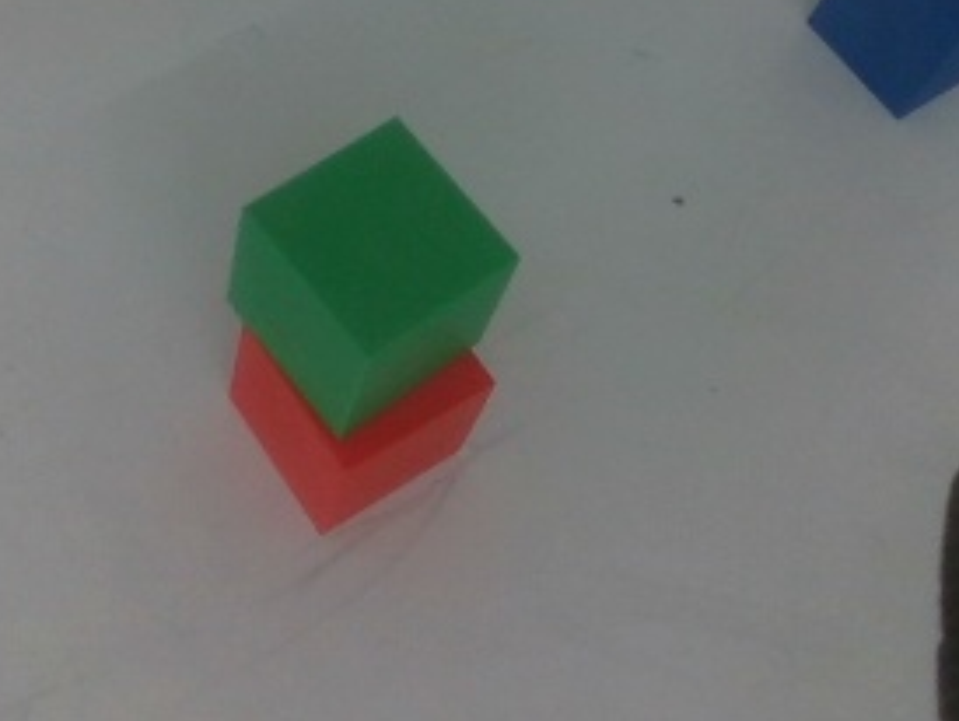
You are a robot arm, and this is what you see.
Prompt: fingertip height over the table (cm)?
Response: 32.7 cm.

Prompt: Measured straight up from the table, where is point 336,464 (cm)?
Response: 5.0 cm.

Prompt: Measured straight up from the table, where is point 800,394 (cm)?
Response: 0.0 cm.

